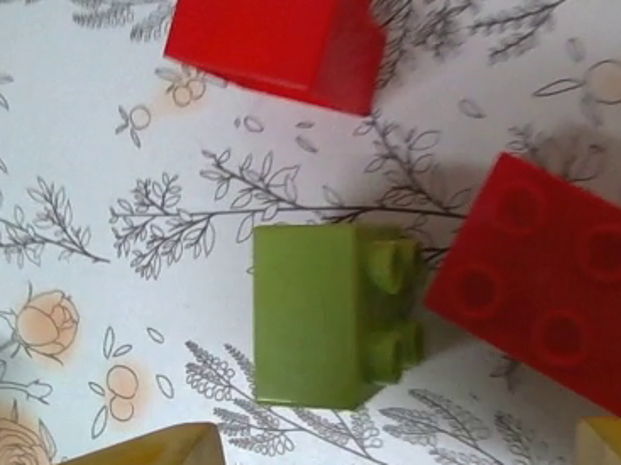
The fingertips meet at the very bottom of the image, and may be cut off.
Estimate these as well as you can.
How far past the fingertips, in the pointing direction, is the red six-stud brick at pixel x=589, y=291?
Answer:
Roughly 2.3 centimetres
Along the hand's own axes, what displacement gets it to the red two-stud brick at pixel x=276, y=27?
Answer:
2.1 centimetres to the left, 5.0 centimetres up, 4.9 centimetres forward
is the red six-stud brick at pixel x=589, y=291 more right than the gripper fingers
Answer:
Yes
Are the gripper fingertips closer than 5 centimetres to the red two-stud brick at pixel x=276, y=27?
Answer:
No
